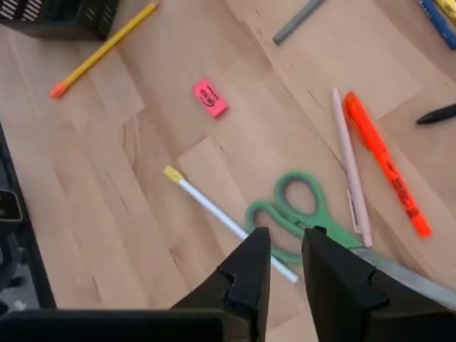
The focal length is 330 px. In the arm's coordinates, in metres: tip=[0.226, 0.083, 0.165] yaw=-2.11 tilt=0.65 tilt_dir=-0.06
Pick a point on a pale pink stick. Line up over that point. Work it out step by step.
Pale pink stick: at (363, 224)
Spot straight below the gripper: (342, 250)
Error right in the picture ≈ 0.018 m
Error up in the picture ≈ 0.021 m
Picture right, in the arm's axes = (cos(yaw), sin(yaw)) = (cos(-2.11), sin(-2.11)) = (-0.513, -0.858)
Picture up, in the arm's axes = (-sin(yaw), cos(yaw)) = (0.858, -0.513)
Move = error right × picture right + error up × picture up = 0.018 × (-0.513, -0.858) + 0.021 × (0.858, -0.513) = (0.009, -0.026) m
New position = tip + move = (0.226, 0.083) + (0.009, -0.026) = (0.235, 0.057) m
Length of the move = √(0.009² + (-0.026)²) = 0.028 m
Lined up before moving (within 0.02 m)? 0.028 ≥ 0.02, so no
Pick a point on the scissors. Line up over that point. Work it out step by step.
Scissors: at (291, 218)
Spot straight below the gripper: (342, 250)
Error right in the picture ≈ -0.042 m
Error up in the picture ≈ 0.027 m
Picture right, in the arm's axes = (cos(yaw), sin(yaw)) = (cos(-2.11), sin(-2.11)) = (-0.513, -0.858)
Picture up, in the arm's axes = (-sin(yaw), cos(yaw)) = (0.858, -0.513)
Move = error right × picture right + error up × picture up = -0.042 × (-0.513, -0.858) + 0.027 × (0.858, -0.513) = (0.045, 0.022) m
New position = tip + move = (0.226, 0.083) + (0.045, 0.022) = (0.271, 0.105) m
Length of the move = √(0.045² + 0.022²) = 0.050 m
Lined up before moving (within 0.02 m)? 0.050 ≥ 0.02, so no
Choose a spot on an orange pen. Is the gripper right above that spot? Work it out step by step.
Orange pen: at (358, 119)
Spot straight below the gripper: (342, 250)
Error right in the picture ≈ 0.019 m
Error up in the picture ≈ 0.112 m
Picture right, in the arm's axes = (cos(yaw), sin(yaw)) = (cos(-2.11), sin(-2.11)) = (-0.513, -0.858)
Picture up, in the arm's axes = (-sin(yaw), cos(yaw)) = (0.858, -0.513)
Move = error right × picture right + error up × picture up = 0.019 × (-0.513, -0.858) + 0.112 × (0.858, -0.513) = (0.086, -0.074) m
New position = tip + move = (0.226, 0.083) + (0.086, -0.074) = (0.312, 0.009) m
Length of the move = √(0.086² + (-0.074)²) = 0.113 m
Lined up (within 0.02 m)? 0.113 ≥ 0.02, so no
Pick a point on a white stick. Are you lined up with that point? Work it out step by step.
White stick: at (174, 175)
Spot straight below the gripper: (342, 250)
Error right in the picture ≈ -0.161 m
Error up in the picture ≈ 0.074 m
Picture right, in the arm's axes = (cos(yaw), sin(yaw)) = (cos(-2.11), sin(-2.11)) = (-0.513, -0.858)
Picture up, in the arm's axes = (-sin(yaw), cos(yaw)) = (0.858, -0.513)
Move = error right × picture right + error up × picture up = -0.161 × (-0.513, -0.858) + 0.074 × (0.858, -0.513) = (0.146, 0.100) m
New position = tip + move = (0.226, 0.083) + (0.146, 0.100) = (0.372, 0.183) m
Length of the move = √(0.146² + 0.100²) = 0.177 m
Lined up (within 0.02 m)? 0.177 ≥ 0.02, so no
